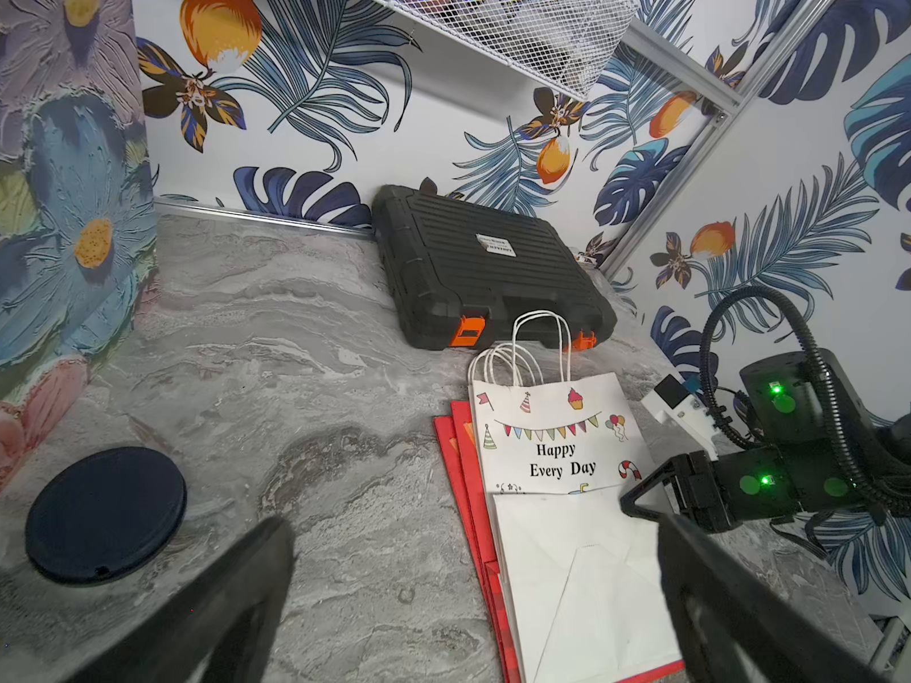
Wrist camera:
### Taking the white bag at (559, 435) as reference, does the dark blue disc lie to the right or left of it in the picture?
[1] right
[2] left
[2] left

### does moving the white bag at (559, 435) to the dark blue disc mean bringing it closer to the camera or farther from the camera?
[1] farther
[2] closer
[2] closer

